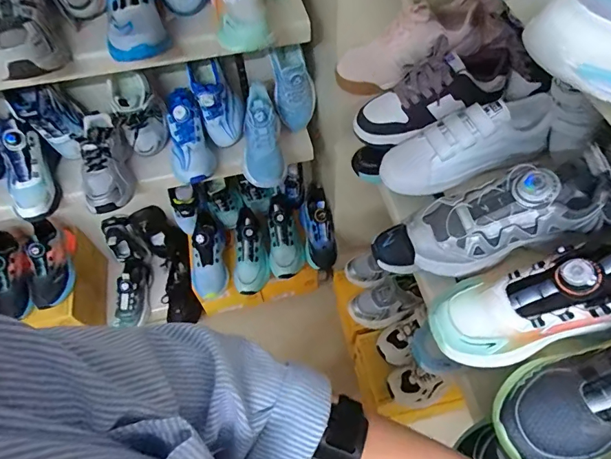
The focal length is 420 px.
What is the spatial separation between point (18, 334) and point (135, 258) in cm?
127.5

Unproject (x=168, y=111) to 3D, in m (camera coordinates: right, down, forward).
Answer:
(-0.307, -0.264, 0.947)

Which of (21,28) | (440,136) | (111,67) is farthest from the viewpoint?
(111,67)

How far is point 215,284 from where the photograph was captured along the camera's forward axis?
1.21m

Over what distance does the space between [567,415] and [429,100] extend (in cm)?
40.4

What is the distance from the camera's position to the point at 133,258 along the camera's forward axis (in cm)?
139.9

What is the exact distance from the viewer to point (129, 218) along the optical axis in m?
1.34

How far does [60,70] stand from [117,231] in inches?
29.47

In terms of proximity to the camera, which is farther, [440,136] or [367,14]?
[367,14]

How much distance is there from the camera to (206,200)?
3.938 ft

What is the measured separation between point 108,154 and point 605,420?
95.8cm

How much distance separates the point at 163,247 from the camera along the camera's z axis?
1401 millimetres

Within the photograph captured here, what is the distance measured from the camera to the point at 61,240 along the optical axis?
121.6 centimetres

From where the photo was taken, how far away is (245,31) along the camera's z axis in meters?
0.66

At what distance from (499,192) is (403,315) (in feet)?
2.30

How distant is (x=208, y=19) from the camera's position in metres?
0.76

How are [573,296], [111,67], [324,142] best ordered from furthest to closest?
1. [324,142]
2. [111,67]
3. [573,296]

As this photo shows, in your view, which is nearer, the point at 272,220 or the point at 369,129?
the point at 369,129

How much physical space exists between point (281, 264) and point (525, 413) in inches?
34.30

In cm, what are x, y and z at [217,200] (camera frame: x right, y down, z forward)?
(-25.1, -8.5, 120.7)

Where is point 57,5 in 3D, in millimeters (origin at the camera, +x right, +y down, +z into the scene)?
(-420, -381, 725)

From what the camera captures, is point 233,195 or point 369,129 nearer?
point 369,129

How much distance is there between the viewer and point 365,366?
108.7 cm
